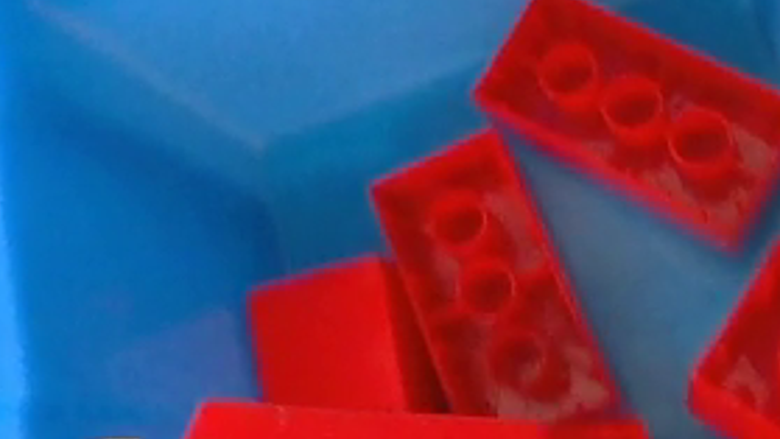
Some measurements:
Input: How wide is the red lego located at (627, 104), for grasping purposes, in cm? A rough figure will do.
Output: The red lego located at (627, 104): about 3 centimetres.
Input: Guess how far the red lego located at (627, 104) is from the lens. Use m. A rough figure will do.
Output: 0.23 metres from the camera.
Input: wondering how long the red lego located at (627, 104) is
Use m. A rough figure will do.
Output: Approximately 0.06 metres.
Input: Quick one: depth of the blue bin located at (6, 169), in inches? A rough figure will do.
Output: It's 7 inches away.
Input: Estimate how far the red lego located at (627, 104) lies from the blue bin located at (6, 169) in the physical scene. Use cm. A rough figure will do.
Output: Straight line: 13 centimetres.
